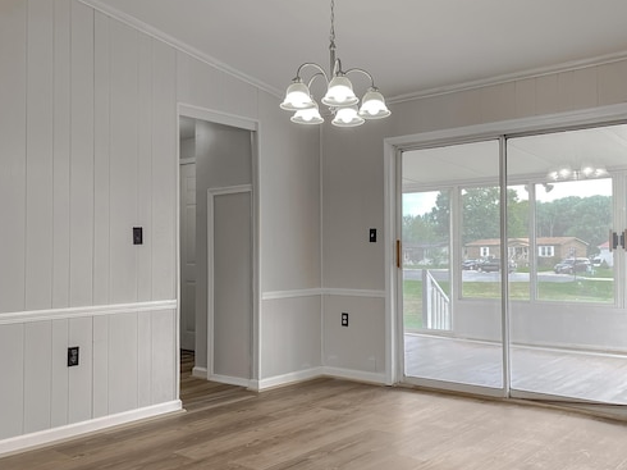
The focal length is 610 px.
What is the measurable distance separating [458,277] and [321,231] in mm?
1480

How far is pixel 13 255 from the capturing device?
3899 millimetres

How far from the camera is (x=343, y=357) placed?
5880mm

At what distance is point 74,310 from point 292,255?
83.3 inches

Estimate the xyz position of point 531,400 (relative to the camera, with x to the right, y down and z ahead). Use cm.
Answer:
(173, 131, 481)

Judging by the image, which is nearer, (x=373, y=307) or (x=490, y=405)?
(x=490, y=405)

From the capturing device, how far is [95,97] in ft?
14.3

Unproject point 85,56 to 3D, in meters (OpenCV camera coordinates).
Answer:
(-1.58, -1.23, 4.30)

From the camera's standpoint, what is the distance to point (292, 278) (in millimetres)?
5743

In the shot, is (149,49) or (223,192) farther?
(223,192)

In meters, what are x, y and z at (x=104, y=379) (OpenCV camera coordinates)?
(-1.45, 1.01, 4.36)

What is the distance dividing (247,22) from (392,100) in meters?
1.69

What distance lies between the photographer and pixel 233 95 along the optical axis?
17.4 ft

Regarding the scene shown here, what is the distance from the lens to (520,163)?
4.88 metres

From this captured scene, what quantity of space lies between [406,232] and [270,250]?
48.9 inches

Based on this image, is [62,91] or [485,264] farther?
[485,264]

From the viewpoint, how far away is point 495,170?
504cm

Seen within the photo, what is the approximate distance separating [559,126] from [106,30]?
3437mm

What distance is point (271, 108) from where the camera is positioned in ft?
18.5

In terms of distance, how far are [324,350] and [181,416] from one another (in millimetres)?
1796

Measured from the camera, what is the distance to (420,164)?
5.51 m
